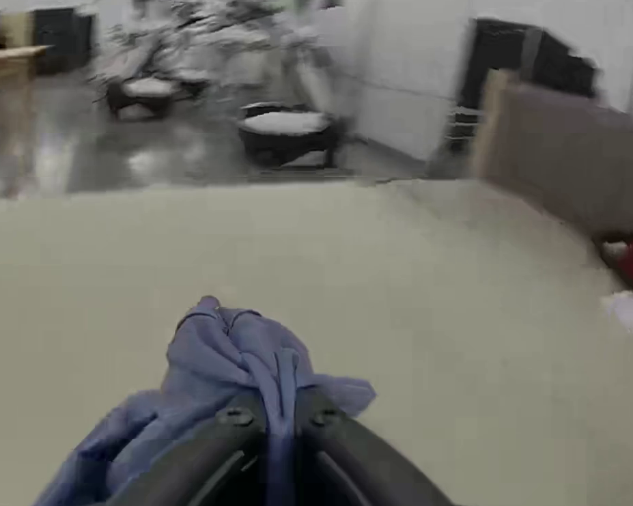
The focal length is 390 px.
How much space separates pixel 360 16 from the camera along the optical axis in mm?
2984

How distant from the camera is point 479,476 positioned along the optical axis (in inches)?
12.62

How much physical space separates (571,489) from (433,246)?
0.515m

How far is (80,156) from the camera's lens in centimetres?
228.5

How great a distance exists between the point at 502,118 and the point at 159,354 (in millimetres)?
1156

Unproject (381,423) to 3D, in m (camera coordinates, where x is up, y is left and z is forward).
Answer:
(-0.174, -0.068, 0.372)

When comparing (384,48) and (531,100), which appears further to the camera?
(384,48)

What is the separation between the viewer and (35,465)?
0.246m

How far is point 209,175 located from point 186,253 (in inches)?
68.60

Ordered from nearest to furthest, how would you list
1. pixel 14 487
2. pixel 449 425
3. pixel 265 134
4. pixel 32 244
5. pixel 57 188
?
pixel 14 487 → pixel 449 425 → pixel 32 244 → pixel 57 188 → pixel 265 134

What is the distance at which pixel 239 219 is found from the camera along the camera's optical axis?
0.738 metres

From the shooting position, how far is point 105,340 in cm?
40.0

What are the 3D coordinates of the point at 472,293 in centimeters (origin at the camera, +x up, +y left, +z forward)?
(-6.9, -25.8, 61.1)

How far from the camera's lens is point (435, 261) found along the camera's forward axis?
2.265 feet

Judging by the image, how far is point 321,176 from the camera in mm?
2427

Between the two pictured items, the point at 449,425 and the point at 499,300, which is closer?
the point at 449,425

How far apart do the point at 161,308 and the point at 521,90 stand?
113.8 centimetres

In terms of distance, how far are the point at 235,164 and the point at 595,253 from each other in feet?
6.914

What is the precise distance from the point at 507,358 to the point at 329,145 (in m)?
2.128

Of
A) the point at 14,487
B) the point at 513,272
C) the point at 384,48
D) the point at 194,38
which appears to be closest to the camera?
the point at 14,487

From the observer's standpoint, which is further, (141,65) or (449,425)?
(141,65)

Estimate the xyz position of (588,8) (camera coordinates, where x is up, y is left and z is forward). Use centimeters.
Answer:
(338.6, -406.9, 398.0)

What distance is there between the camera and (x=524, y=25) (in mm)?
3225
